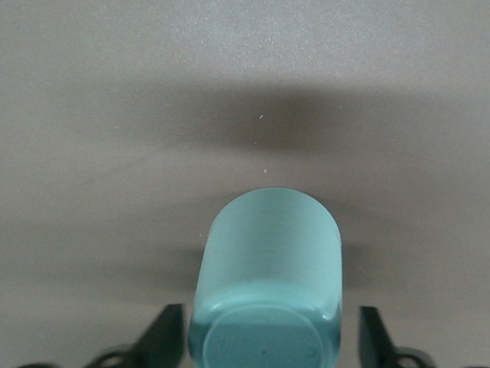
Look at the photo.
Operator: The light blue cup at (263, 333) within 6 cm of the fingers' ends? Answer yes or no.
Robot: yes
